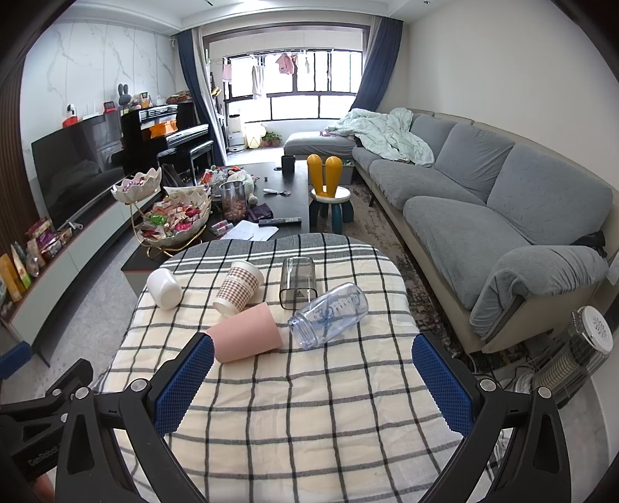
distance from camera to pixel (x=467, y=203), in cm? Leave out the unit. 111.0
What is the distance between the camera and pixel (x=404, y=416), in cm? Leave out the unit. 27.6
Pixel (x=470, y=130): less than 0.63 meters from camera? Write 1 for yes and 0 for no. 0
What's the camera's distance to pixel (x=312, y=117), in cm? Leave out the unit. 412.8
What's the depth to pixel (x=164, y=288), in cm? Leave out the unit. 40.2
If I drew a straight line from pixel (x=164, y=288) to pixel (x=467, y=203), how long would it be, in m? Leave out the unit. 1.422
